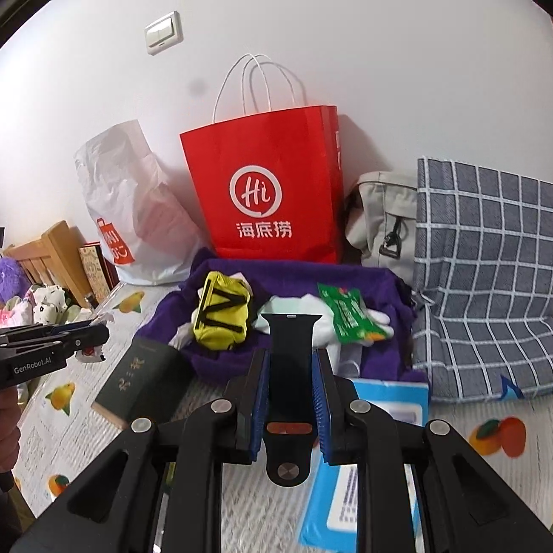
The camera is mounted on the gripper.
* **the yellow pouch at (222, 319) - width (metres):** 0.072
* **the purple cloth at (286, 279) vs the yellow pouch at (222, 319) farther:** purple cloth
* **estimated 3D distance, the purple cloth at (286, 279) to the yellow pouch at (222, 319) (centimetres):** 13.3
